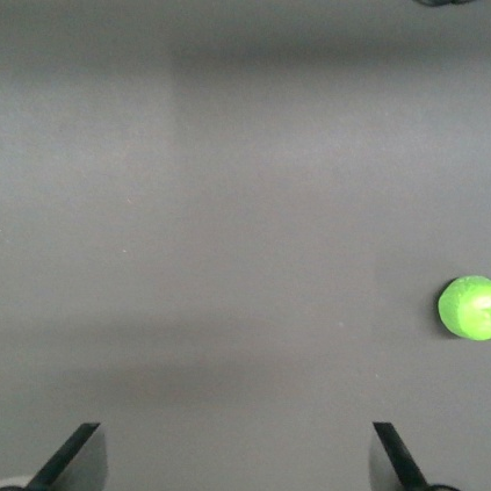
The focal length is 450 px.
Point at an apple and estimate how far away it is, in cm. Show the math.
Position in the image: (473, 308)
Edges: (460, 337), (489, 278)
Size in pixels = √((489 − 460)² + (337 − 278)²) = 66 px
Physical size ≈ 7.4 cm
Distance from the camera = focal length × physical size ÷ size in pixels = 450 × 7.4 ÷ 66 = 50.5 cm
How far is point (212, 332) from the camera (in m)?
0.585
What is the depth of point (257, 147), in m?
0.540
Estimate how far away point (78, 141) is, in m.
0.546
